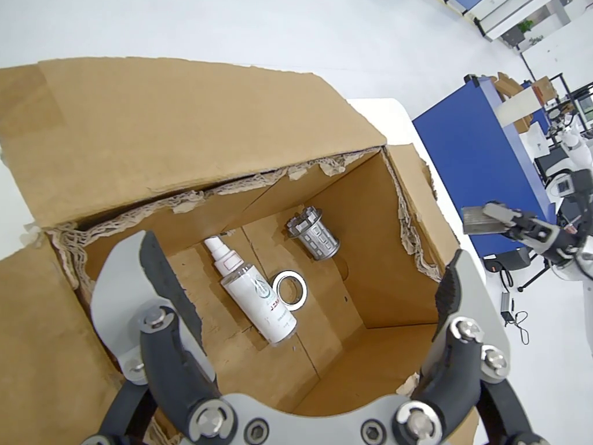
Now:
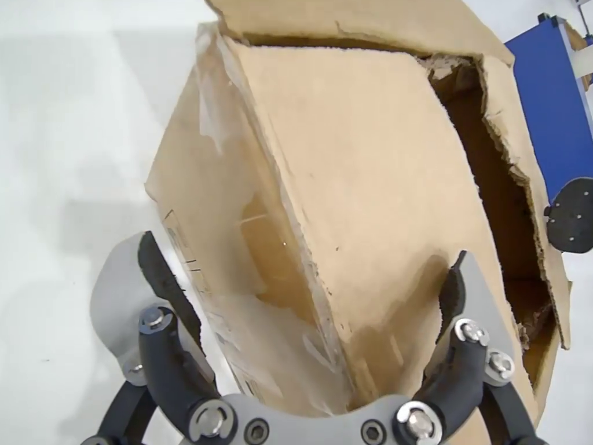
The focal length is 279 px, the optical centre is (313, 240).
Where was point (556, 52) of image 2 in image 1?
[481, 107]
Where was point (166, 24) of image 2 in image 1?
hidden
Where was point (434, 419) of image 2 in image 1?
on the gripper
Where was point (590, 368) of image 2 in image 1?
[589, 391]
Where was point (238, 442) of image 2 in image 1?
on the gripper
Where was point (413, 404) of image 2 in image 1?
on the gripper
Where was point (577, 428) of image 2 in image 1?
out of view
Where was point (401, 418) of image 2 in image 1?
on the gripper
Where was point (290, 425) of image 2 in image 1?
on the gripper
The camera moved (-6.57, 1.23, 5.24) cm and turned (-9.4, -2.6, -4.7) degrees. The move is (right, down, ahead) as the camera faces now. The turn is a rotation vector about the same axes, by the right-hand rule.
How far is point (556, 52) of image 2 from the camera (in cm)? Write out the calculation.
Match in image 1: (481, 107)
Lens distortion: too large to triangulate
Estimated depth ≈ 75.4 cm
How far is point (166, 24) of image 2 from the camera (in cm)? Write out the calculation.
Match in image 1: hidden, so can't triangulate
Estimated depth ≈ 22.1 cm
